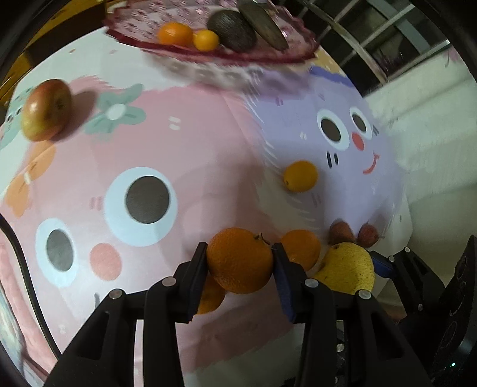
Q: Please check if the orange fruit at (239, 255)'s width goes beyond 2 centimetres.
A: Yep
